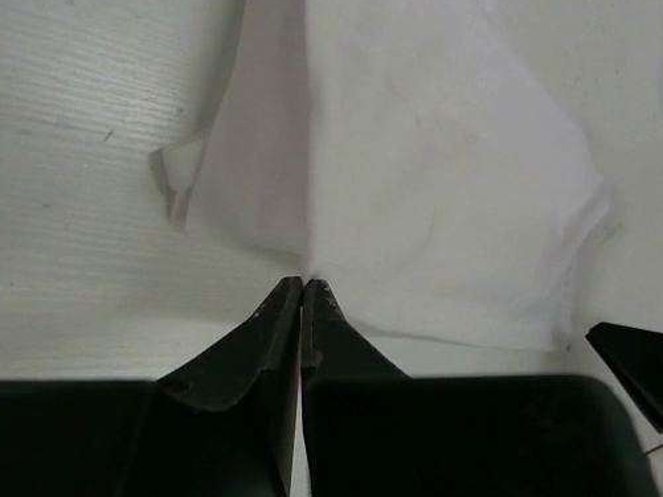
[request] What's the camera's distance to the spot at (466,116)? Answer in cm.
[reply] 30.7 cm
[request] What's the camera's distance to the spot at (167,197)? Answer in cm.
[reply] 19.5 cm
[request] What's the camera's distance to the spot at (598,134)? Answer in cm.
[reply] 43.6 cm
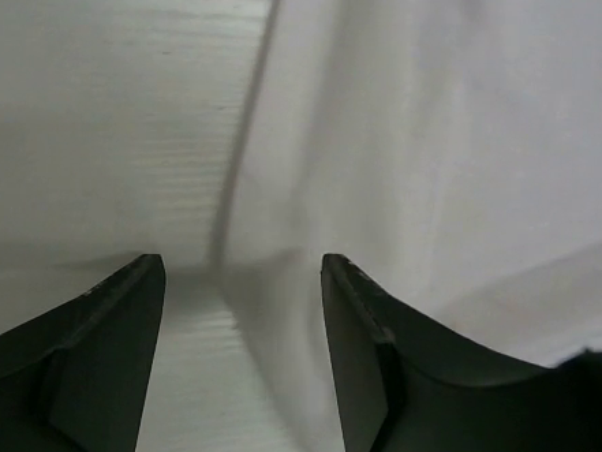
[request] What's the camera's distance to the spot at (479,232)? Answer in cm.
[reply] 19.7 cm
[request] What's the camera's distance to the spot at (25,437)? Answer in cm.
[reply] 6.3 cm
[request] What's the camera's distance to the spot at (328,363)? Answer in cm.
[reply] 18.7 cm
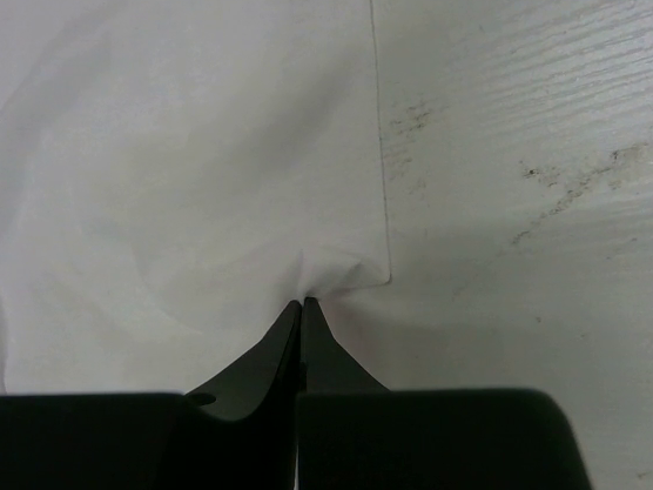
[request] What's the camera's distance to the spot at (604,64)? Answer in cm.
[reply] 11.6 cm
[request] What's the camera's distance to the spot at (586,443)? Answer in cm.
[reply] 12.9 cm
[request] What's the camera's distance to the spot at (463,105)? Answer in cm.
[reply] 13.3 cm
